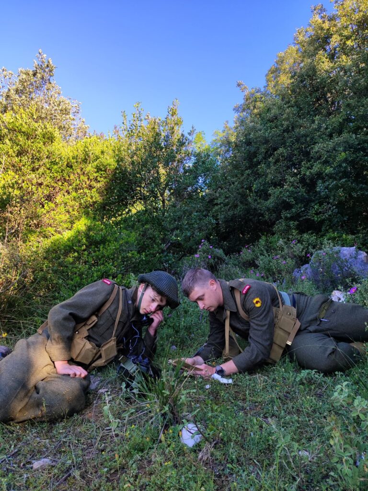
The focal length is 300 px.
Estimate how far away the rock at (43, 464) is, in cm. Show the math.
Opposite edges: (32, 468), (52, 460)
Actual size: about 13.2 cm
Size in pixels = sqrt((52 - 32)^2 + (468 - 460)^2) = 22 px
Distance = focal length * actual size / size in pixels = 300 * 13.2 / 22 = 180.0 cm
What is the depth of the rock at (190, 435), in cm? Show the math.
Opposite edges: (185, 425), (197, 444)
Actual size: about 14.1 cm
Size in pixels = sqrt((197 - 185)^2 + (444 - 425)^2) = 22 px
Distance = focal length * actual size / size in pixels = 300 * 14.1 / 22 = 192.3 cm
